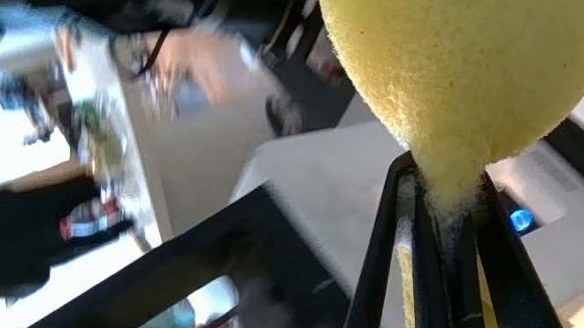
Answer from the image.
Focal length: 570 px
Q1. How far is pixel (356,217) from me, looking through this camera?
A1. Roughly 26.3 cm.

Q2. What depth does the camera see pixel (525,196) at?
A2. It's 36.8 cm away.

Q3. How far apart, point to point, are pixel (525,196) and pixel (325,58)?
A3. It comes to 25.3 cm.

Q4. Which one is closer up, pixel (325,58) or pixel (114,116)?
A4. Going with pixel (325,58).

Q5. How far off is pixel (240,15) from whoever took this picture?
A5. Around 53.9 cm.

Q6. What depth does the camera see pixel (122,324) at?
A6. Around 25.7 cm.

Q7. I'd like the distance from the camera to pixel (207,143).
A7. Somewhere near 199.6 cm.

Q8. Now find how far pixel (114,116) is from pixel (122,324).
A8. roughly 127.3 cm

